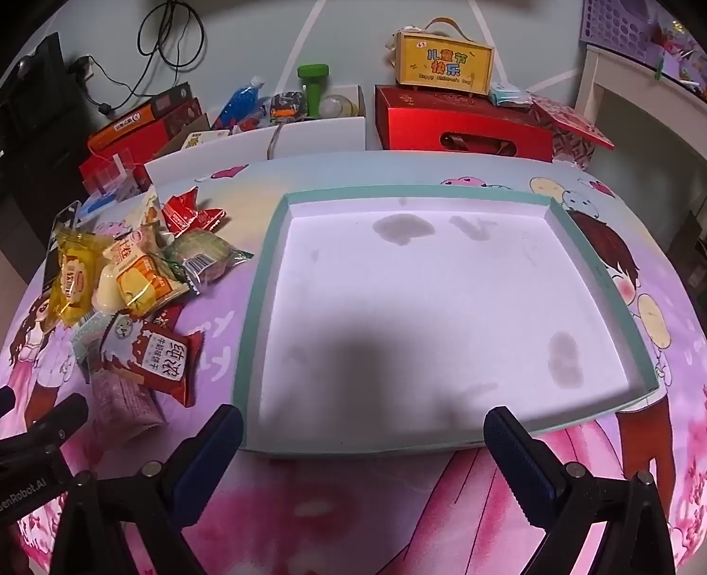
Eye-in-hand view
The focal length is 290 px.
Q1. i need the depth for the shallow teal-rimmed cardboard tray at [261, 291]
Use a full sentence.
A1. The distance from the camera to the shallow teal-rimmed cardboard tray at [261, 291] is 8.2 in.

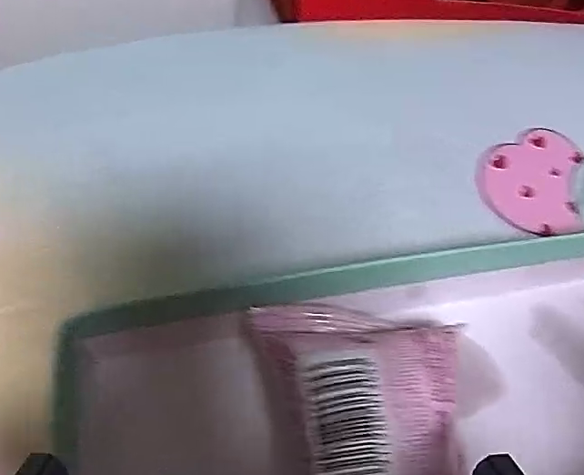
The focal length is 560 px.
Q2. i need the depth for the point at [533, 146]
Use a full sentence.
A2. The distance from the camera to the point at [533, 146] is 9.8 in.

